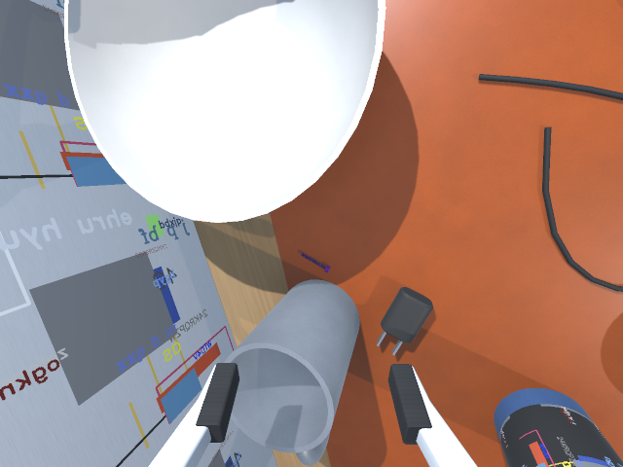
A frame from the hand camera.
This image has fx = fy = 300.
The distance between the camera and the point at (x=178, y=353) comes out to 47.9 centimeters.
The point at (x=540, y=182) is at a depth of 18.0 centimeters.
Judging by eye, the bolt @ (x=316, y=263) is 22.9 centimeters from the camera.
